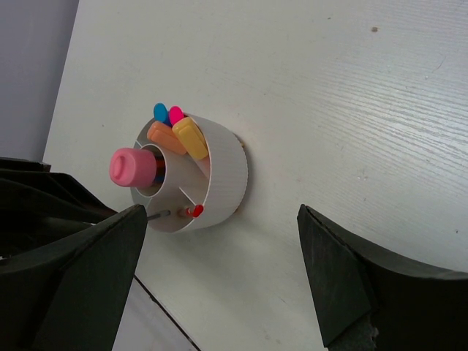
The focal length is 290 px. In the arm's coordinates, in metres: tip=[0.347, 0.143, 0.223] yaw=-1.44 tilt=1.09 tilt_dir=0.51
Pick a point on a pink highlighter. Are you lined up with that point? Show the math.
Pink highlighter: at (134, 166)
Going straight down, the gripper lands at: (338, 207)
Error right in the picture ≈ -0.161 m
Error up in the picture ≈ 0.041 m
Picture right, in the arm's axes = (cos(yaw), sin(yaw)) = (cos(-1.44), sin(-1.44)) = (0.130, -0.991)
Picture up, in the arm's axes = (-sin(yaw), cos(yaw)) = (0.991, 0.130)
Move = error right × picture right + error up × picture up = -0.161 × (0.130, -0.991) + 0.041 × (0.991, 0.130) = (0.020, 0.165) m
Goal = tip + move = (0.347, 0.143) + (0.020, 0.165) = (0.367, 0.308) m
Distance to move = √(0.020² + 0.165²) = 0.166 m
Lined up (within 0.02 m)? 0.166 ≥ 0.02, so no
